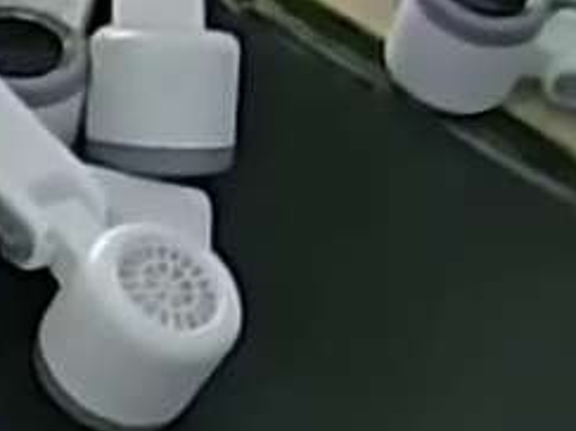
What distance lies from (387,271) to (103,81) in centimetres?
14.2

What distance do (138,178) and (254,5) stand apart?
0.159 m

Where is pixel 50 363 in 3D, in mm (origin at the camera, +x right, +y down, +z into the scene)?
(-81, 51, 592)

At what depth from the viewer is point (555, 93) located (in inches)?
29.09

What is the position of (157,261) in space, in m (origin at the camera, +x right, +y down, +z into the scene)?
(-0.044, 0.016, 0.586)

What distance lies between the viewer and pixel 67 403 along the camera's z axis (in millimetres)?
592

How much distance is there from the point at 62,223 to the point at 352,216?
178mm

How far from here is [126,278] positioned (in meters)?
0.576

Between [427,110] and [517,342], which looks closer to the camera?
[517,342]

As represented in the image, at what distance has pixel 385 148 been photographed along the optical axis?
73.8 centimetres

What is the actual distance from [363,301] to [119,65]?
0.470 feet

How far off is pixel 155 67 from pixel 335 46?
0.431 ft

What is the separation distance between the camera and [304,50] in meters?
0.783

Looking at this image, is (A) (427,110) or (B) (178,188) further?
(A) (427,110)

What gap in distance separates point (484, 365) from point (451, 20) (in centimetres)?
14.9

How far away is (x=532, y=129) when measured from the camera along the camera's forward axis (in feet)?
2.461

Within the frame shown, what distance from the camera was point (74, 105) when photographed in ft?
2.225

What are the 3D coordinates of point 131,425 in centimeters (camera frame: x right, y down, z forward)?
(-5.3, 7.1, 58.1)

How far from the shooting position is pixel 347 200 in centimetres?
74.2

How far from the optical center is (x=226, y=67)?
0.673 meters

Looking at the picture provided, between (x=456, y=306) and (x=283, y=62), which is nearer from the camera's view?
(x=456, y=306)
